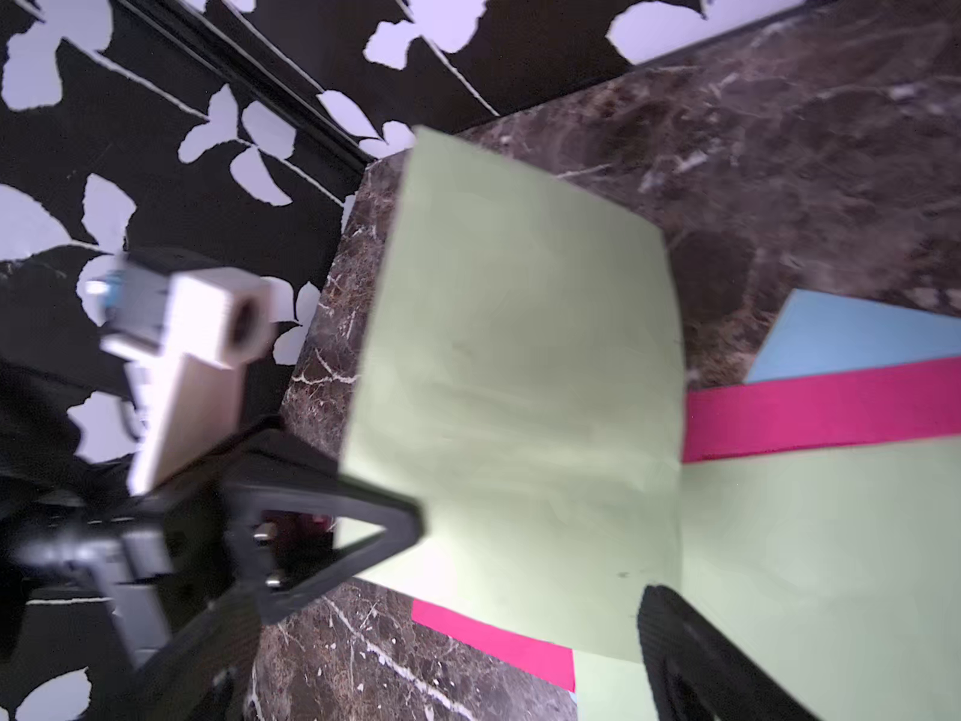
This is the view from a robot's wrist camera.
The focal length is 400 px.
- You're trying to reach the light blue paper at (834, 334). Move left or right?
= right
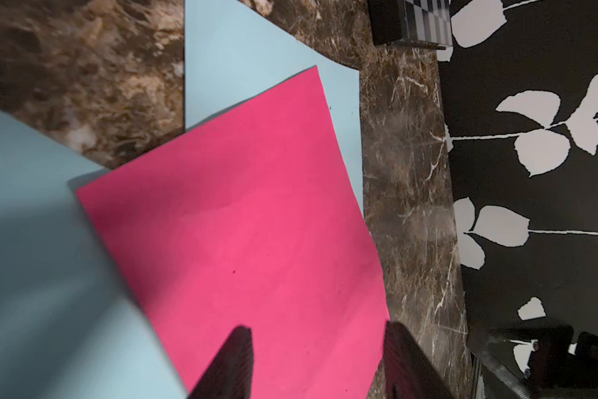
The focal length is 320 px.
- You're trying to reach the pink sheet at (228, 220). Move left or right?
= left
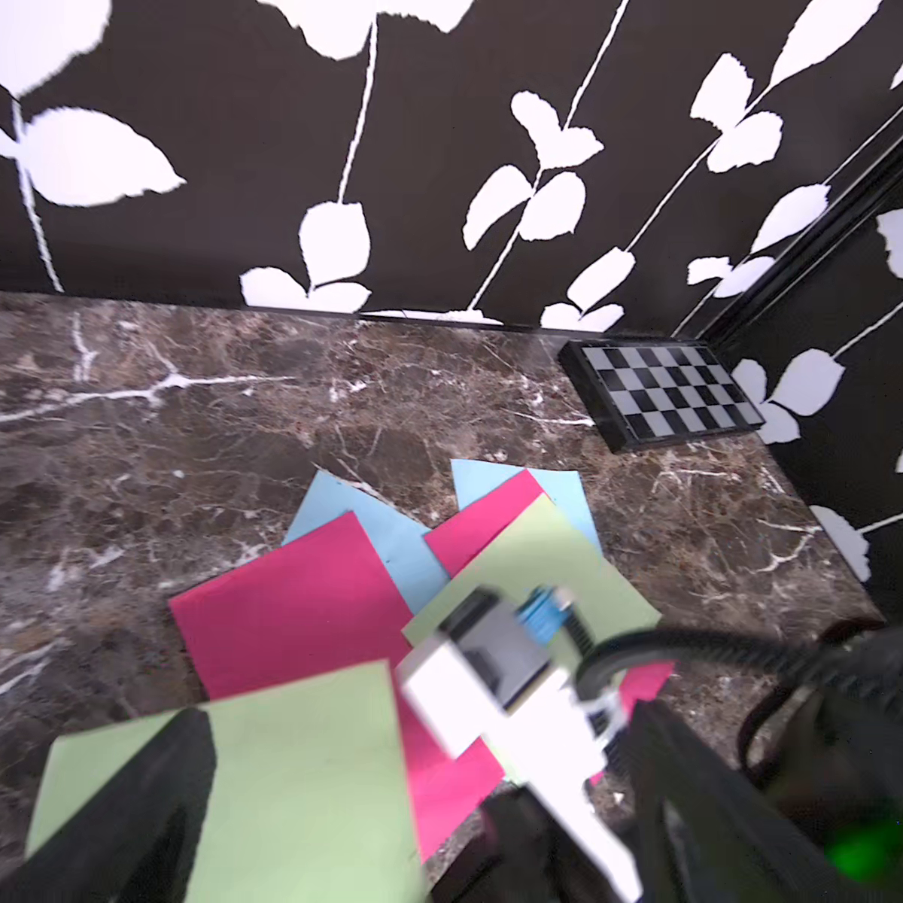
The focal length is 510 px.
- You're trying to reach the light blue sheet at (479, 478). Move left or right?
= right
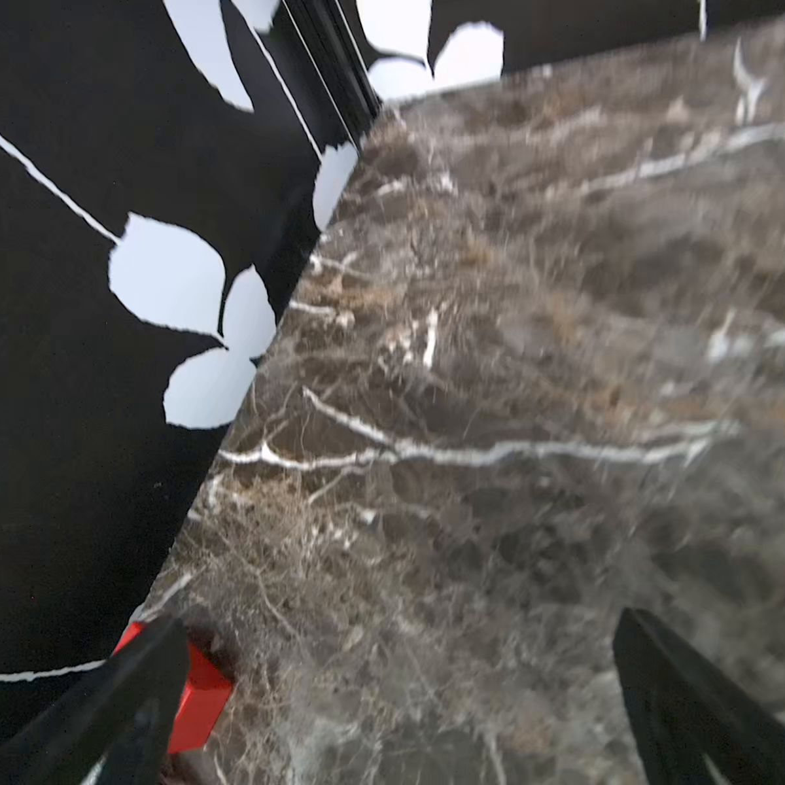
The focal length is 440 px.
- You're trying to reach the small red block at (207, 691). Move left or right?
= left
